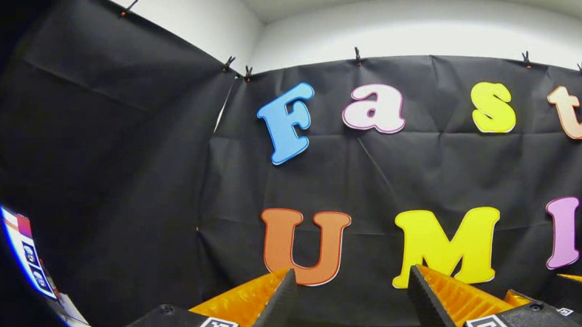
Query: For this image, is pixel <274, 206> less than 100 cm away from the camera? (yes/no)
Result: Yes
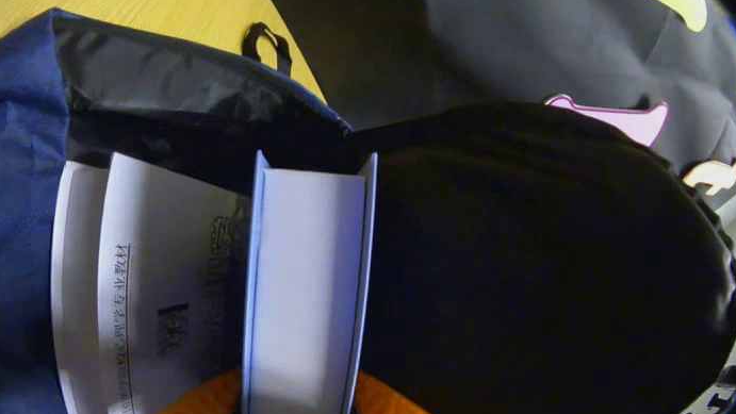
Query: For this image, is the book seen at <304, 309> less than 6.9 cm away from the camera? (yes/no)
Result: No
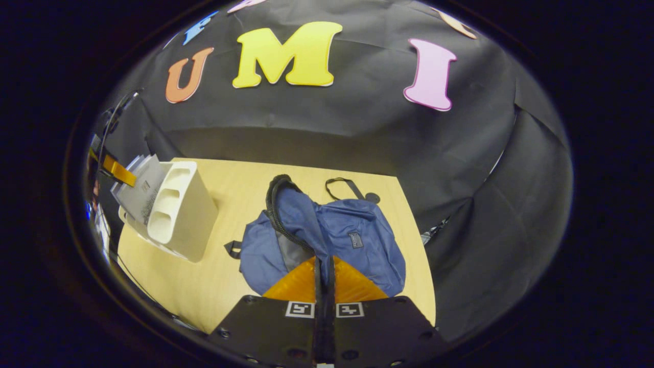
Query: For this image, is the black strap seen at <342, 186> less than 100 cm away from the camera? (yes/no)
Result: Yes
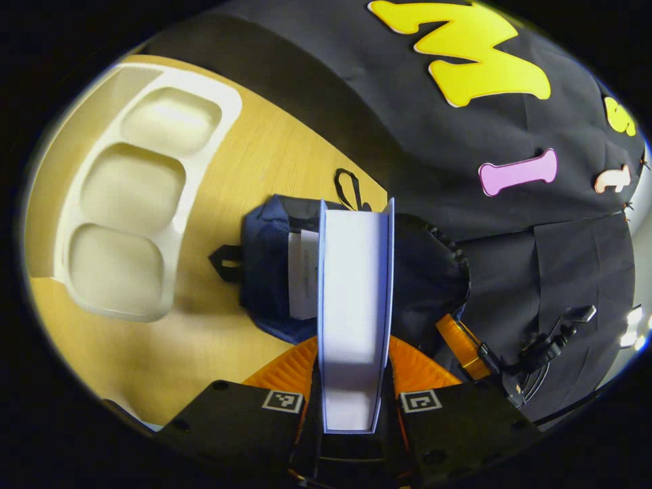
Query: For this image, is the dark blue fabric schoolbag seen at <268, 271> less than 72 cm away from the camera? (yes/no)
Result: Yes
